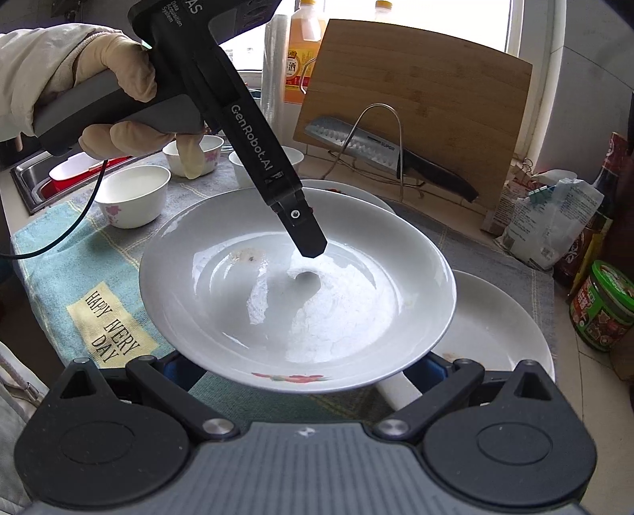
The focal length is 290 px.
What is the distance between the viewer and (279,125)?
55.7cm

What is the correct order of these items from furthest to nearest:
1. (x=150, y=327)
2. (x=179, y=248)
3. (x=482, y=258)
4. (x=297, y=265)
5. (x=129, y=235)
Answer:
(x=482, y=258)
(x=129, y=235)
(x=150, y=327)
(x=297, y=265)
(x=179, y=248)

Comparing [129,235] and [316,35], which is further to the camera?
[316,35]

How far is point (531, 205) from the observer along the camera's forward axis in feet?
1.133

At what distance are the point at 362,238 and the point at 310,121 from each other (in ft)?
1.192

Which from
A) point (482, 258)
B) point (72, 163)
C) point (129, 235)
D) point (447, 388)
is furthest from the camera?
point (72, 163)

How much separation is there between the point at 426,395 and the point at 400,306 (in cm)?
9.4

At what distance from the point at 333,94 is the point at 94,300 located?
1.507ft

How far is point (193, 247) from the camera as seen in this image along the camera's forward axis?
168 mm

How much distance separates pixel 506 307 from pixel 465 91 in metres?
0.317

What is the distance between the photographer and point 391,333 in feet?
0.471

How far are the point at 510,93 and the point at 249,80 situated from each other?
2.163 feet

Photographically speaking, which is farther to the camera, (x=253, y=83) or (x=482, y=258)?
(x=253, y=83)

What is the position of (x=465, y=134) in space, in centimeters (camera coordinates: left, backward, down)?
(-21.7, -37.5, -18.1)

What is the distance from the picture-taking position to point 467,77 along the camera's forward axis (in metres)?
0.349

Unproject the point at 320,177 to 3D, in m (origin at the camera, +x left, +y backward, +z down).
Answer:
(-0.006, -0.511, -0.138)

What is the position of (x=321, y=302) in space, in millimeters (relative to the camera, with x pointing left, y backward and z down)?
(-2, -162, 24)

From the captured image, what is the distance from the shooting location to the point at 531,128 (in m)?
0.432

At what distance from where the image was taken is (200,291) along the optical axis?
0.501ft

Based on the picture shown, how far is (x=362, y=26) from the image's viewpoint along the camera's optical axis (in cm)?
39.6

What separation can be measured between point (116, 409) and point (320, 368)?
8.8 centimetres

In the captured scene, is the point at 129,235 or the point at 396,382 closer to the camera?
the point at 396,382

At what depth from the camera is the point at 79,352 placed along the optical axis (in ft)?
0.624
